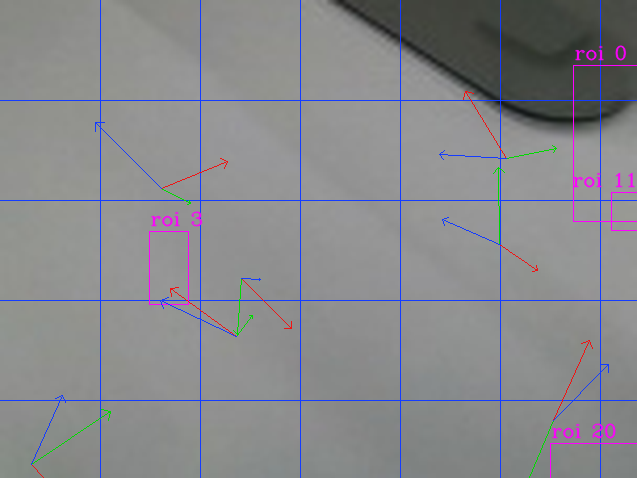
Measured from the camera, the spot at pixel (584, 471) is 6.0 inches away.
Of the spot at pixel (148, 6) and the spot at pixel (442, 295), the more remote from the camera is the spot at pixel (148, 6).
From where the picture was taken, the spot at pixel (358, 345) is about 6.6 inches away.
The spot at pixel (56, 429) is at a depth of 6.0 inches.
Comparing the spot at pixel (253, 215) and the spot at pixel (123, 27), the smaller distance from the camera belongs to the spot at pixel (253, 215).
